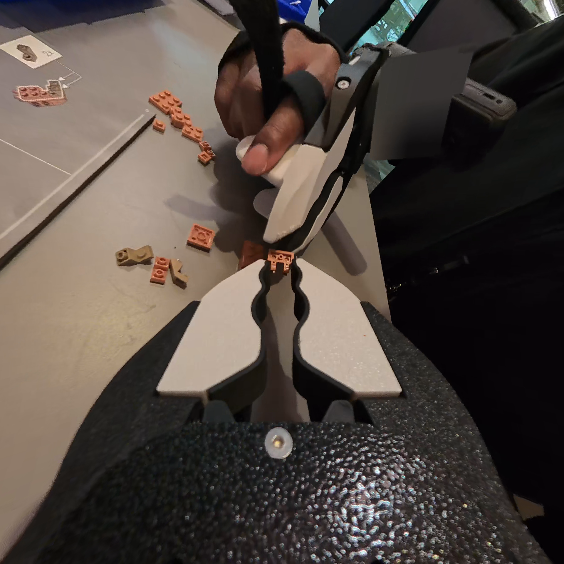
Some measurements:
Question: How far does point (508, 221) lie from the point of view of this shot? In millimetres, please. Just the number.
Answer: 210

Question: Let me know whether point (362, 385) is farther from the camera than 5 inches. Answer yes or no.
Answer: no

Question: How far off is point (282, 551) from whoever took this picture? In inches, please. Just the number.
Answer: 1.4

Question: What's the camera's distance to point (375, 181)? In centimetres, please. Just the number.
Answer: 99.3

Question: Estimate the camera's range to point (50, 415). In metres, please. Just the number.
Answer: 0.098

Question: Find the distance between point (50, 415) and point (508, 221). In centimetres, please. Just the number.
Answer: 33.6

